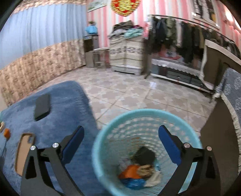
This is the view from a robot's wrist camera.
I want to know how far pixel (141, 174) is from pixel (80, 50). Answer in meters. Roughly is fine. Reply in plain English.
The straight-line distance between pixel (141, 174) and pixel (80, 50) is 3.14 m.

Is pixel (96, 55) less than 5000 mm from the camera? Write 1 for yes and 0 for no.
1

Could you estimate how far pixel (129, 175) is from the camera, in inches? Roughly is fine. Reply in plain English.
Pixel (129, 175) has a depth from the camera of 9 in.

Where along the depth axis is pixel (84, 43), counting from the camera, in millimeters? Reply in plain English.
From where the picture was taken, pixel (84, 43) is about 2351 mm away.

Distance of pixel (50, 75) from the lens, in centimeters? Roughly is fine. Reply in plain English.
From the viewpoint of this photo, pixel (50, 75) is 196 cm away.

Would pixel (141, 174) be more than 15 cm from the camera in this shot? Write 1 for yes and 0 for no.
1

